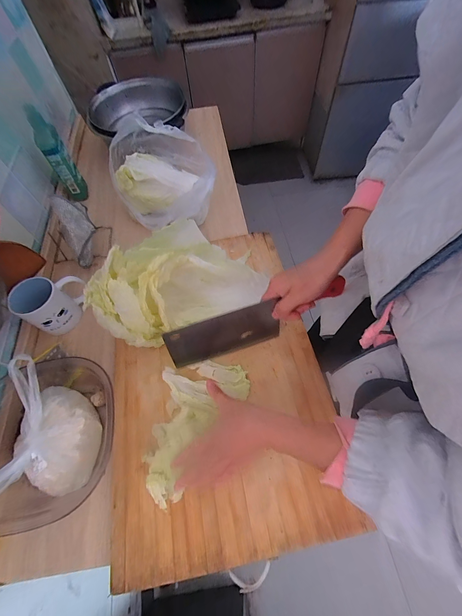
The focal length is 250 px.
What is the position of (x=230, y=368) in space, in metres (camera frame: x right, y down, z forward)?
(0.000, 0.106, 0.445)

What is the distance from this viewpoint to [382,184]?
30.0cm

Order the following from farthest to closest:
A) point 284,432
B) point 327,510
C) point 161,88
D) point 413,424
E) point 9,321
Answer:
point 161,88
point 9,321
point 327,510
point 284,432
point 413,424

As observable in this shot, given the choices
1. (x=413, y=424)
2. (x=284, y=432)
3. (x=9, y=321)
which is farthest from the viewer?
(x=9, y=321)

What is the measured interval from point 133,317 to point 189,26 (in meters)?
1.69

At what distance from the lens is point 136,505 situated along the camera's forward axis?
1.199 feet

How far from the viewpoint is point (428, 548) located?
0.588ft

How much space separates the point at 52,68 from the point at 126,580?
1149 millimetres

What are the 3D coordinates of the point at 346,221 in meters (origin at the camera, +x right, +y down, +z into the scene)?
(0.144, -0.108, 0.316)

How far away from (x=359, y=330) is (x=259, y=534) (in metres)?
0.31

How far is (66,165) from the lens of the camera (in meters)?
0.63

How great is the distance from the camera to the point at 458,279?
6.11 inches

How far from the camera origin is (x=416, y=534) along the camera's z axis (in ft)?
0.60

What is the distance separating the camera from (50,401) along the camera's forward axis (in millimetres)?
412

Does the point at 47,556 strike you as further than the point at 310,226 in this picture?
No

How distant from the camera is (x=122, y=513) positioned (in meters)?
0.36

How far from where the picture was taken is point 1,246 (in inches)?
16.90

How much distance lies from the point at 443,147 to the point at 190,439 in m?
0.40

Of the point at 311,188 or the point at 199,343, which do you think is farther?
the point at 311,188

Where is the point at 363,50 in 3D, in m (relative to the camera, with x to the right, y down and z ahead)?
(0.645, -1.249, 1.230)

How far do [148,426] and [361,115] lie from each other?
75.34 inches

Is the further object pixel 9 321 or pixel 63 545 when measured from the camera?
pixel 9 321

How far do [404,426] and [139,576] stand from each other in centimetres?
37.7
